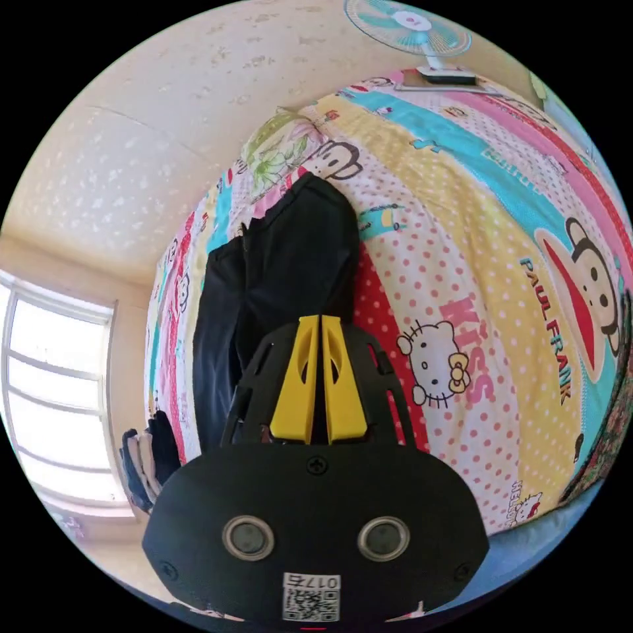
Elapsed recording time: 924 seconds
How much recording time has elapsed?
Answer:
The elapsed recording time is 924 seconds.
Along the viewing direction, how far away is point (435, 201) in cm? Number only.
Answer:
17.7
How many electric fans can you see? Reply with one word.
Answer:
One
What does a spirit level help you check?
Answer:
Whether a surface is level or plumb.
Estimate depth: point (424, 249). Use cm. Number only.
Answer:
17.7
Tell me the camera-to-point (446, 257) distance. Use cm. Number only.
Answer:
16.4
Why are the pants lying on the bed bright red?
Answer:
They aren't red; they're black.
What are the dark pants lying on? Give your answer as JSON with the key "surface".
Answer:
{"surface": "bed with a colorful cartoon-print sheet"}
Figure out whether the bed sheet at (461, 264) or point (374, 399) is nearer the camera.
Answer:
point (374, 399)
